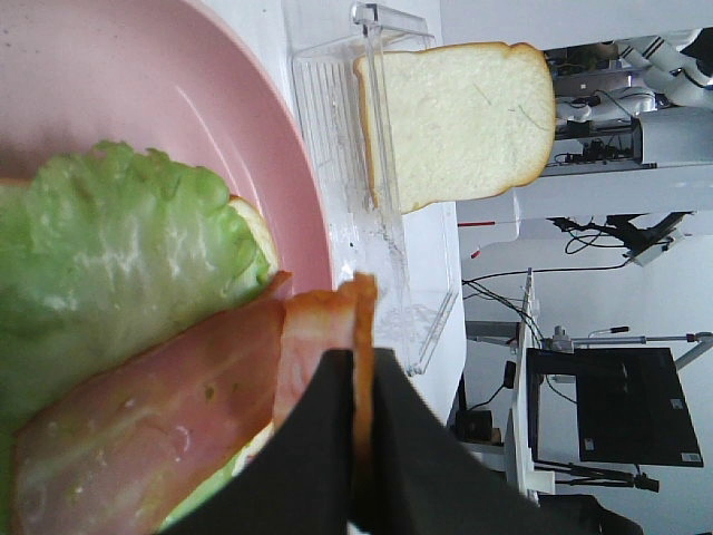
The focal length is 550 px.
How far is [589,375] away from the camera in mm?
2099

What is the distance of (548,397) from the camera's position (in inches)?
87.79

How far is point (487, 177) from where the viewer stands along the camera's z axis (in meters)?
0.385

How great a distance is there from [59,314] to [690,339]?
3738 mm

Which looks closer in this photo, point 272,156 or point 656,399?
point 272,156

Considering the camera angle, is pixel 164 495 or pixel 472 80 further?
pixel 472 80

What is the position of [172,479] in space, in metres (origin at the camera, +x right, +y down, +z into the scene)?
(-0.047, 0.061, 0.143)

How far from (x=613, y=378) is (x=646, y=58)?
3.845ft

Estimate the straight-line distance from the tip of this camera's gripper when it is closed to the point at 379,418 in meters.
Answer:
0.032

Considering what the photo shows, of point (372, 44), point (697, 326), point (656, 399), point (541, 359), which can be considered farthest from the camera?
point (697, 326)

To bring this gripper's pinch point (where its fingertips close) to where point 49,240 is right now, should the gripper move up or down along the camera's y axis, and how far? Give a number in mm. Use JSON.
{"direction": "up", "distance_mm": 32}

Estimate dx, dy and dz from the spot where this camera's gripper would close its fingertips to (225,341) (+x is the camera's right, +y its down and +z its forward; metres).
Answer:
(-0.038, -0.002, 0.043)

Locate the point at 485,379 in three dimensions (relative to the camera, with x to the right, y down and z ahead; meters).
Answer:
(0.906, 0.946, 3.816)

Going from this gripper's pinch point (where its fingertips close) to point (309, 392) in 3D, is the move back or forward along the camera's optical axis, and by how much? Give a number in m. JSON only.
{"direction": "back", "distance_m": 0.025}

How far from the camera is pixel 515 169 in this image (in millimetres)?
388

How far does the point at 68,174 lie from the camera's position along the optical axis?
4.77 inches

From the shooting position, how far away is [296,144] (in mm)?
212

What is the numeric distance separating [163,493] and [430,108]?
290mm

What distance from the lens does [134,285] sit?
0.136m

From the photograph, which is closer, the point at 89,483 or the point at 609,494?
the point at 89,483

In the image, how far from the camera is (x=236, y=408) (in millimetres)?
167

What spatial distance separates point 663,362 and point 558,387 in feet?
1.293

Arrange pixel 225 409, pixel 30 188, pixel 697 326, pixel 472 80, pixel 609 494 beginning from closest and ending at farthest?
1. pixel 30 188
2. pixel 225 409
3. pixel 472 80
4. pixel 697 326
5. pixel 609 494

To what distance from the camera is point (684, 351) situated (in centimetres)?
324.9

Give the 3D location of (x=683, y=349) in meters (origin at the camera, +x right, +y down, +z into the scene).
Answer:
(1.927, 0.624, 3.248)

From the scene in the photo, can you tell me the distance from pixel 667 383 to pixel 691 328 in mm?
1501
